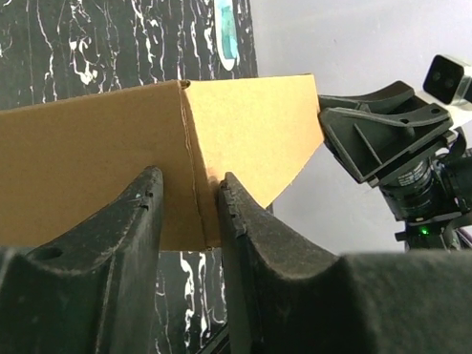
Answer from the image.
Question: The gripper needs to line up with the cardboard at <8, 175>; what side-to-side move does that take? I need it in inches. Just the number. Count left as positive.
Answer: +3.1

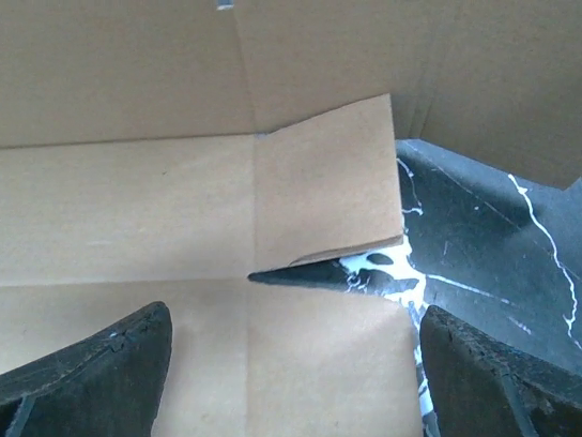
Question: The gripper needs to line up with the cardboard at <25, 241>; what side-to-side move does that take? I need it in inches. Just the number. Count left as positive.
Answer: +4.2

